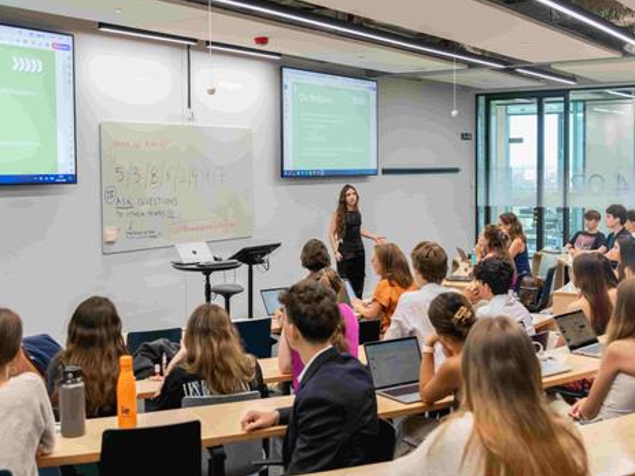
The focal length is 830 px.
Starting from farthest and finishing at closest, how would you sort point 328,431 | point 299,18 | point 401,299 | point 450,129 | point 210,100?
point 450,129 → point 210,100 → point 299,18 → point 401,299 → point 328,431

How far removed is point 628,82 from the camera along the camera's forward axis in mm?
12706

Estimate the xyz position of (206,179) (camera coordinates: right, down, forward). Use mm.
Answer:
(-1173, -623, 8729)

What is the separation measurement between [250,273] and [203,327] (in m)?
4.18

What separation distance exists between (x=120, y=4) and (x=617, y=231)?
6.28 meters

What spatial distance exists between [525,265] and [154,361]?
17.0ft

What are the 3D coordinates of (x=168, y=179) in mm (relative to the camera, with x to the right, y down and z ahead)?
(-1496, -590, 8268)

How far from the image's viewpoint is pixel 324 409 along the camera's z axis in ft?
9.36

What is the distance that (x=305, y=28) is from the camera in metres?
7.65

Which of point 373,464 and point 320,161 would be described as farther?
point 320,161

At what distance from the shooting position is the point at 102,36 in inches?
300

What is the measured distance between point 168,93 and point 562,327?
4894 mm

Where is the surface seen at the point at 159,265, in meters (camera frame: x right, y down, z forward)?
(-1.58, 0.27, 8.30)

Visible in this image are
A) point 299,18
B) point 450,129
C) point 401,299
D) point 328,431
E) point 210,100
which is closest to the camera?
point 328,431

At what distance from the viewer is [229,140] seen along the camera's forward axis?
905 centimetres

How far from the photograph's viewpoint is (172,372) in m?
3.92

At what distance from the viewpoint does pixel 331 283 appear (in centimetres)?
515

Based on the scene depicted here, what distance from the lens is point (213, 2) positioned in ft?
21.4

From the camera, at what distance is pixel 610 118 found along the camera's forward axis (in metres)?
13.1

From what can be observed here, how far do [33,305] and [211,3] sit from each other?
2957 millimetres

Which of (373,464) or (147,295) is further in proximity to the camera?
(147,295)

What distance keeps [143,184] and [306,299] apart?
525 centimetres

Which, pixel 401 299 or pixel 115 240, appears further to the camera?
pixel 115 240
